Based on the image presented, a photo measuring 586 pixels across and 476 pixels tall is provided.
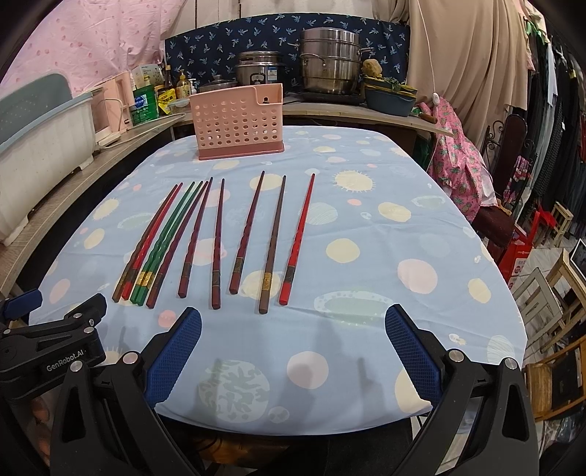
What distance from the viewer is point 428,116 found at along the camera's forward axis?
785 millimetres

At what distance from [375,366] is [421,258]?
13.5 centimetres

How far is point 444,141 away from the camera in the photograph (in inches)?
31.00

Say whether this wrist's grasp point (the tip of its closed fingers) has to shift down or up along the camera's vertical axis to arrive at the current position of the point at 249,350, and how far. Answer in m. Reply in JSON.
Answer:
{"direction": "down", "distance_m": 0.043}

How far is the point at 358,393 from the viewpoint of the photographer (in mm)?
132

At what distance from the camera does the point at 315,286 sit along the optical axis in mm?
203

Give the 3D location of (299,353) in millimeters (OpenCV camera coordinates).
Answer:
(4, 80, 157)

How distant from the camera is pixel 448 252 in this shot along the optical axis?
228mm

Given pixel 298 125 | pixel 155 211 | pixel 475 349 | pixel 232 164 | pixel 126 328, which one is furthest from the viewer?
pixel 298 125

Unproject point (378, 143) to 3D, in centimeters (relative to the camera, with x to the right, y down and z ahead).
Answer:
(21.2, -25.9, 50.5)

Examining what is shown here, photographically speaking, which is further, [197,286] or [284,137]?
[284,137]

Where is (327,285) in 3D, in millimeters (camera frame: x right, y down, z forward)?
(30, 36, 203)

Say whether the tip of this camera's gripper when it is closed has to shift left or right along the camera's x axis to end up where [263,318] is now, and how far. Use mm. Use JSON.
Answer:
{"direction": "left", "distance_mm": 27}

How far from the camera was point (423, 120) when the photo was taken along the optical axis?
79.0 cm

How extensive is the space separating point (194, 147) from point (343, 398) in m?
0.60

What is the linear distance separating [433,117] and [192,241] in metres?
1.09

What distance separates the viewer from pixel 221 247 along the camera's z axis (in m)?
0.24

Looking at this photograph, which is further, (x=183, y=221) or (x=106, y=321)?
(x=183, y=221)

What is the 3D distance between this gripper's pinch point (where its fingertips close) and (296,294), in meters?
0.07

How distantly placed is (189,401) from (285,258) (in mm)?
160

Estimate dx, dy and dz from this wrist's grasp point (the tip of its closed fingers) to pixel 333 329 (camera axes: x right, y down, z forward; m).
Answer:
(0.030, 0.030, 0.042)

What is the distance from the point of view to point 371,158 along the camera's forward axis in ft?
1.39

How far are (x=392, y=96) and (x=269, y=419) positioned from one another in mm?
989

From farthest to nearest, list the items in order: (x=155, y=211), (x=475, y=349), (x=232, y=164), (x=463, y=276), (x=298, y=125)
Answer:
(x=298, y=125)
(x=232, y=164)
(x=155, y=211)
(x=463, y=276)
(x=475, y=349)

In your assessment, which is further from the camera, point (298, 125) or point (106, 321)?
point (298, 125)

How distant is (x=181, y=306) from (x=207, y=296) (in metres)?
0.03

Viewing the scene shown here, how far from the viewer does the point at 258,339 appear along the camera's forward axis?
6.54 inches
